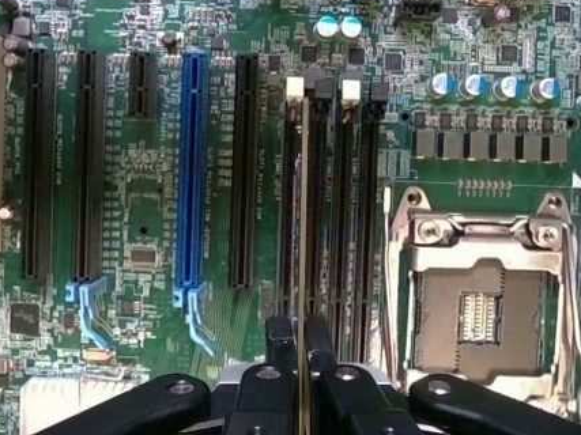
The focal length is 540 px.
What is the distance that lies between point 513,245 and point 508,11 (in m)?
0.089

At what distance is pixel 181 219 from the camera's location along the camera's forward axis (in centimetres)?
20.5

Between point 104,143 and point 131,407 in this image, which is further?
point 104,143

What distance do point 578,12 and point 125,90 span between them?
7.20 inches

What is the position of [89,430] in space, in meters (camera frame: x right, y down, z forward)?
(-0.033, 0.035, 0.087)

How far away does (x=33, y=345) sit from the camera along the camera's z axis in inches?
8.37

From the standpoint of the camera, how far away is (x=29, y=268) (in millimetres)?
203

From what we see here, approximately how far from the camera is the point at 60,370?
214mm

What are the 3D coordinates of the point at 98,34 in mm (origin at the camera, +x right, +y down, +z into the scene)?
(-76, -73, 204)

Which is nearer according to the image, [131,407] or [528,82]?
[131,407]

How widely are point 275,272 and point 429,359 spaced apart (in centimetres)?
7.0

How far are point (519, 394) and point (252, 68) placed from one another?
0.166 m

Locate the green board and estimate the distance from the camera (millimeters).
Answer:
[161,190], 211 millimeters

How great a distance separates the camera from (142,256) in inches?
8.34

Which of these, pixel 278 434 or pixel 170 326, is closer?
pixel 278 434

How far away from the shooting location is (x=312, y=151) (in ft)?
0.685

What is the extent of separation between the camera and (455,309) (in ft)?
0.717

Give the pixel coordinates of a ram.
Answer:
[301,244]

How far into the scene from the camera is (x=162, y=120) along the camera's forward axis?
20.8 centimetres
